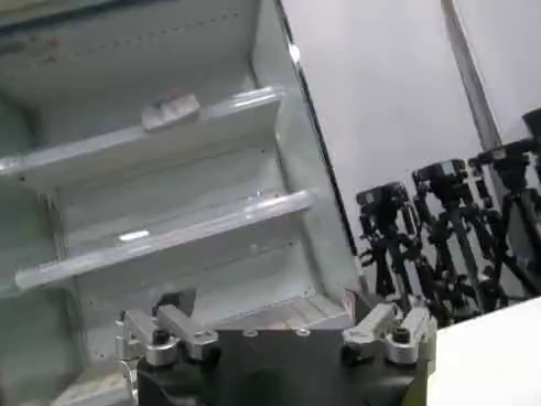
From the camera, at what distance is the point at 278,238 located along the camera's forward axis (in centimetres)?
140.3

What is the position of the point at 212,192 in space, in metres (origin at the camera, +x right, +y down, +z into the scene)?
(-0.232, -0.041, 1.428)

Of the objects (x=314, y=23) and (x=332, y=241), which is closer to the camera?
(x=332, y=241)

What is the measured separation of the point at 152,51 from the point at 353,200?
1029 mm

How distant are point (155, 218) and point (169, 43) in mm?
637

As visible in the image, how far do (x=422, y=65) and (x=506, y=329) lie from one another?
1.588m

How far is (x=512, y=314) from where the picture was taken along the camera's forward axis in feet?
1.936

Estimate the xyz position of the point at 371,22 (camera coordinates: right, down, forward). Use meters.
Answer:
(0.492, -0.879, 1.811)

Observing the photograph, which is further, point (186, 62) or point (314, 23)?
point (314, 23)

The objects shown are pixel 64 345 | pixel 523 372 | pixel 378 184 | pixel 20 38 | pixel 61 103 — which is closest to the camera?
pixel 523 372

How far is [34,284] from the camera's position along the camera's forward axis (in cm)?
97.2

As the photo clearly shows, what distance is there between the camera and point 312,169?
1093 millimetres

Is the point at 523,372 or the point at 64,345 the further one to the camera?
the point at 64,345

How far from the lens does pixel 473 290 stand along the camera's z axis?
1.218 m

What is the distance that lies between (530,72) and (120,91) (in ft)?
6.497

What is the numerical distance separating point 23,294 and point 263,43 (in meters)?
1.100

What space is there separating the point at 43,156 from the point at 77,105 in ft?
1.630

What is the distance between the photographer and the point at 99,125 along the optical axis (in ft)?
4.642

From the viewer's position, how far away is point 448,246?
1.297 meters

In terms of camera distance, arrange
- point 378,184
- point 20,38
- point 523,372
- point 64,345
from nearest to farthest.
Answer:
point 523,372
point 20,38
point 64,345
point 378,184

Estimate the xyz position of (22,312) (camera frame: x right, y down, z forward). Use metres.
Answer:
(-0.719, 0.318, 1.000)

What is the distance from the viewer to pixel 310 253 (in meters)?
1.387

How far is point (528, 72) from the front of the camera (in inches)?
75.25
